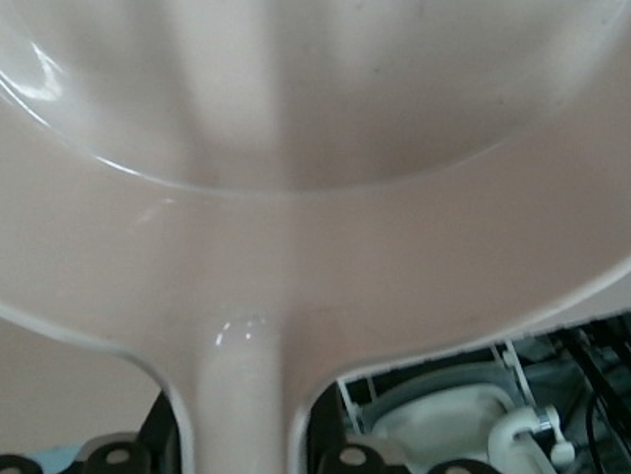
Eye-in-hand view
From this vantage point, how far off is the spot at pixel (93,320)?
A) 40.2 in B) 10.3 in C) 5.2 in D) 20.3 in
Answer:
C)
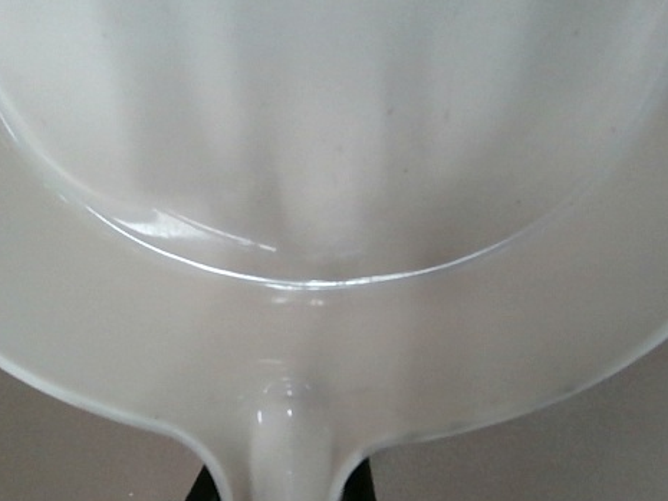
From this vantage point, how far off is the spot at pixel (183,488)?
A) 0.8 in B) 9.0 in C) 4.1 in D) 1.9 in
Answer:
B)
